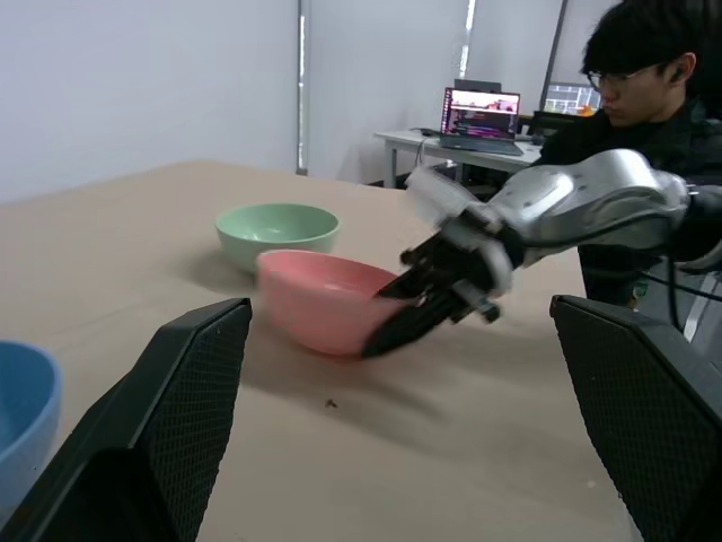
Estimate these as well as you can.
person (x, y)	(643,102)
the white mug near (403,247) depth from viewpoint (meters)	Not visible.
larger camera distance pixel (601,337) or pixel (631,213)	pixel (631,213)
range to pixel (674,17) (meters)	0.817
